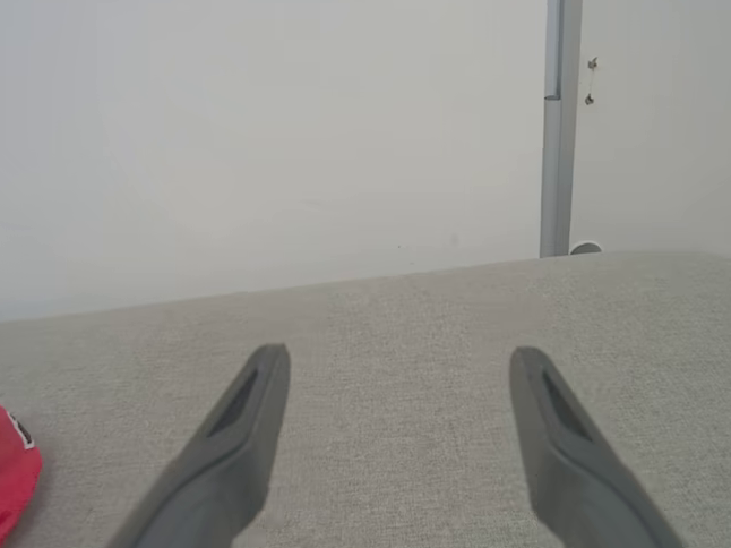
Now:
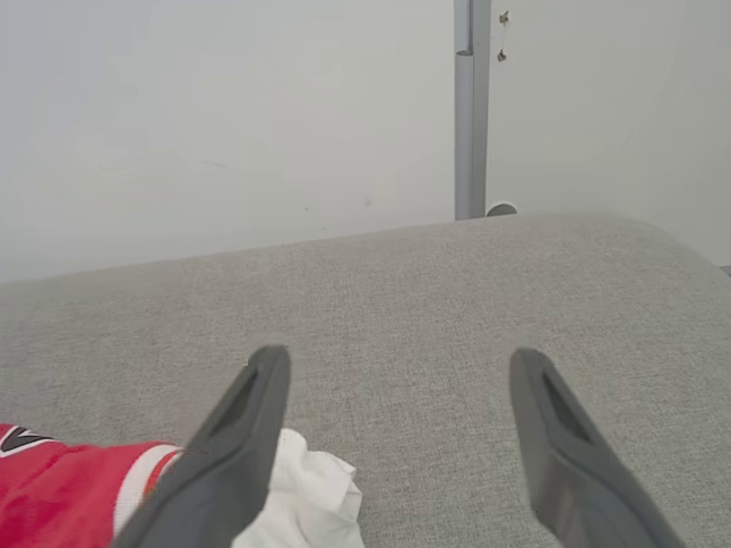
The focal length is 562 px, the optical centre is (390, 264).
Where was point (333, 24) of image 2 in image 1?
[427, 72]
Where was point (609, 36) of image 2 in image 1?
[697, 78]
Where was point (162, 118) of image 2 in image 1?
[268, 159]
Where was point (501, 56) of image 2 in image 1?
[589, 99]
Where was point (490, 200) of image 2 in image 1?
[574, 239]
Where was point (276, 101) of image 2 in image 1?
[371, 143]
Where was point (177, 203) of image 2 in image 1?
[276, 237]
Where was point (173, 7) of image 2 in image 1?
[283, 59]
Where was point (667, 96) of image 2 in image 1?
out of view
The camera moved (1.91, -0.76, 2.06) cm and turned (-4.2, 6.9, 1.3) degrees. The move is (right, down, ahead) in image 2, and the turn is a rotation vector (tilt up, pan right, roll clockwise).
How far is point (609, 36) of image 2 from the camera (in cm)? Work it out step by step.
Same point in image 1: (697, 78)
Lens distortion: small
Without the rotation = (697, 78) rotated by (4.2, -6.9, -1.3) degrees = (616, 37)
Parallax in x = 616 - 609 = 7 px, too small to triangulate
Depth ≈ 65.3 cm
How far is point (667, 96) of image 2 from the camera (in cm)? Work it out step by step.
Same point in image 1: out of view, so can't triangulate
Depth ≈ 71.1 cm
